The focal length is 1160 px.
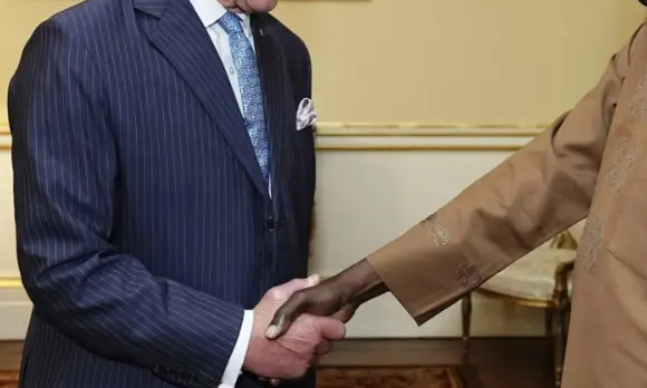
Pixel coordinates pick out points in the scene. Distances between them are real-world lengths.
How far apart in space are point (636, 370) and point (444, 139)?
12.3ft

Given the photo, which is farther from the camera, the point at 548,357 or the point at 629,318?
the point at 548,357

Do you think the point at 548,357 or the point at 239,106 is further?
the point at 548,357

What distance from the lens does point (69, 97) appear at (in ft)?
5.63

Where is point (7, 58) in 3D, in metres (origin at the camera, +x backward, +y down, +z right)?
(-5.38, -0.61, -1.42)

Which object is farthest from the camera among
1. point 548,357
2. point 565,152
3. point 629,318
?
point 548,357

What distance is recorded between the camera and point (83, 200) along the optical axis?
67.6 inches

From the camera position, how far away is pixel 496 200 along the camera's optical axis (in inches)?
79.7

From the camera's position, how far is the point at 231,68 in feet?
6.40

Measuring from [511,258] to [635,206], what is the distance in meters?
0.43

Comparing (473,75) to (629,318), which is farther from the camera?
(473,75)

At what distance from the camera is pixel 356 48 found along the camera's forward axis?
5307mm

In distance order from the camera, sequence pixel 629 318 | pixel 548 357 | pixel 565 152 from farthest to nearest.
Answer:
pixel 548 357
pixel 565 152
pixel 629 318

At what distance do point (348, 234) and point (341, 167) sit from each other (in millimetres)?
313

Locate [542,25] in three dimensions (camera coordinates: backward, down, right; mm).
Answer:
(-5239, -773, 1001)

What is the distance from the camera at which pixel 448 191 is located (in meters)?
5.39

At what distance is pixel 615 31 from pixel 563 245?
1.04 meters

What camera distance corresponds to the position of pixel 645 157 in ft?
5.39

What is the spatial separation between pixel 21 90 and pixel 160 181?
0.78ft

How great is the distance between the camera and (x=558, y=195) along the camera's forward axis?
1991 millimetres

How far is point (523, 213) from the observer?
2.00 meters

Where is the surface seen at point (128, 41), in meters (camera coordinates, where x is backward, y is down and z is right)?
(-1.78, -0.23, -0.29)

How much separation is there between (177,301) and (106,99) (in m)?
0.32
